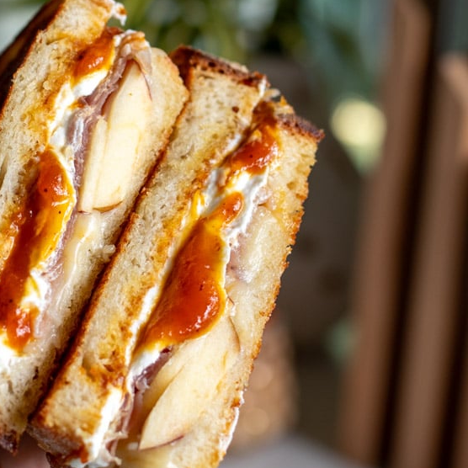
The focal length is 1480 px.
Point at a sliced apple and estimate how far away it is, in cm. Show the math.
Position in the image: (116, 144)
Edges: (96, 207), (140, 69)
Size in pixels = sqrt((140 - 96)**2 + (207 - 69)**2) = 145 px
Physical size ~ 3.6 cm
Depth = focal length * physical size / size in pixels = 1480 * 3.6 / 145 = 36.7 cm
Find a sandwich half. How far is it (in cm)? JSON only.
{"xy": [36, 211], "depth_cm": 36.1}
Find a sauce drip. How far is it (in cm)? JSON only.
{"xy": [30, 252], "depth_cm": 36.0}
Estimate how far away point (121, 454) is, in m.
0.35
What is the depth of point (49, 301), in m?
0.36
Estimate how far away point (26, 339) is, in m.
0.36
